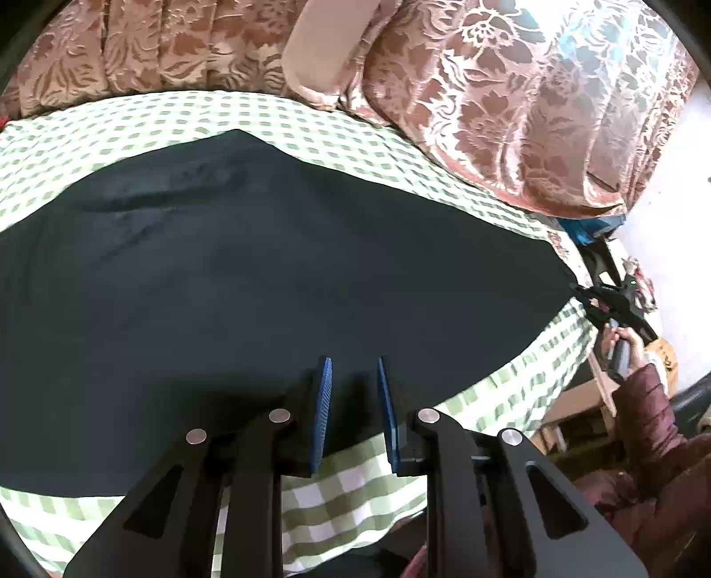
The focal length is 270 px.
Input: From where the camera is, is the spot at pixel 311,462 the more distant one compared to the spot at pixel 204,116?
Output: no
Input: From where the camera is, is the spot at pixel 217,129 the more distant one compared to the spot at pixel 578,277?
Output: no
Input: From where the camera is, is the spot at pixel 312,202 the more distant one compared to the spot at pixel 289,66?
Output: no
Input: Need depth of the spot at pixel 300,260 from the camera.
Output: 184 mm
